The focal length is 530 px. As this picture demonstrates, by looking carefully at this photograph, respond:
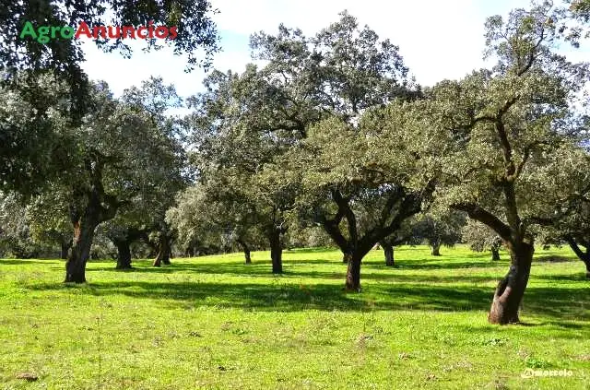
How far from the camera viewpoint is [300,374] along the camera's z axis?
12594 millimetres

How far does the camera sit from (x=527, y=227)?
22281 mm

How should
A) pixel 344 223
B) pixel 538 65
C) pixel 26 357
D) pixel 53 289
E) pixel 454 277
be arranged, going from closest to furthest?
pixel 26 357
pixel 538 65
pixel 53 289
pixel 454 277
pixel 344 223

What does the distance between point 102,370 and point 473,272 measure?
46576mm

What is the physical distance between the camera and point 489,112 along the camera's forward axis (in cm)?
1888

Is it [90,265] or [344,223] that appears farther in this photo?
[90,265]

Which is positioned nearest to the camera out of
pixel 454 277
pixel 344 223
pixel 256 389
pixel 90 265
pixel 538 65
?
pixel 256 389

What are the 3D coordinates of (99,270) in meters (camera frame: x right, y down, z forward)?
(-20.14, 7.77, 54.50)

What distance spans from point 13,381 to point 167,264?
64.1 meters

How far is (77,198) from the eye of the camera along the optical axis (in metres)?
34.9

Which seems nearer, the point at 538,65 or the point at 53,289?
the point at 538,65

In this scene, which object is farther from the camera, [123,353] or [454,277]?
[454,277]

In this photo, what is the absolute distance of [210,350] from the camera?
49.4 feet

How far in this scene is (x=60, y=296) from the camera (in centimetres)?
2772

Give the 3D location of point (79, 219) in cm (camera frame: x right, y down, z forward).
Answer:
(-1564, 181, 3853)

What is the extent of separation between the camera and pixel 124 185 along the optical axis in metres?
36.5

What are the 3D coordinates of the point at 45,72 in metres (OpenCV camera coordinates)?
(-5.50, -2.71, 11.70)

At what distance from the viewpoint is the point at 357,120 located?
30.3m

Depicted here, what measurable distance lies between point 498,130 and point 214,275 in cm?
3345

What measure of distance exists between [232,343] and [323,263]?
58131 millimetres

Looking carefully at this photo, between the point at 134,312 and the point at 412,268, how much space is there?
4265 centimetres

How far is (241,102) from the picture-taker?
102 ft

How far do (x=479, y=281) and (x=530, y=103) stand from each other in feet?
87.2
